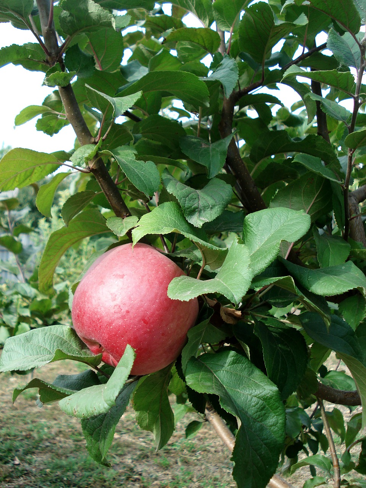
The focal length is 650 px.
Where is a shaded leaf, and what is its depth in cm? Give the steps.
Location: (172, 85)
Edge pixels: (123, 90), (207, 90)
Apparent size = 207 - 123 = 84 px
Actual size ~ 6.1 cm
Distance from the camera = focal length * actual size / apparent size = 650 * 6.1 / 84 = 47.2 cm
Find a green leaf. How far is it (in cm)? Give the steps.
Location: (168, 225)
Edge pixels: (140, 219), (220, 248)
Apparent size = sqrt((220 - 140)**2 + (248 - 219)**2) = 85 px
Actual size ~ 5.5 cm
Distance from the camera = focal length * actual size / apparent size = 650 * 5.5 / 85 = 42.1 cm
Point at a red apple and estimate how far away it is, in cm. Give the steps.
Location: (132, 308)
Edge pixels: (103, 254), (164, 366)
Apparent size = sqrt((164 - 103)**2 + (366 - 254)**2) = 128 px
Actual size ~ 8.3 cm
Distance from the camera = focal length * actual size / apparent size = 650 * 8.3 / 128 = 42.1 cm
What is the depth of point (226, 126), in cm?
54.9
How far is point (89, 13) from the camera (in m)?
0.446
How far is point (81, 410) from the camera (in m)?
0.368
